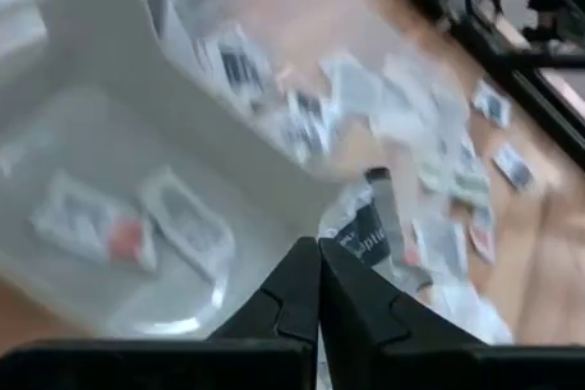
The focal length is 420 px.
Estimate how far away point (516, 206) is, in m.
0.43
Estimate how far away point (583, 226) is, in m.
0.48
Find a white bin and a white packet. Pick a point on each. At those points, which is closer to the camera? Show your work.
White bin: at (77, 104), depth ≈ 24.3 cm
White packet: at (93, 225), depth ≈ 21.5 cm
Depths: 21.5 < 24.3
Closer: white packet
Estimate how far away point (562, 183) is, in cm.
50.7
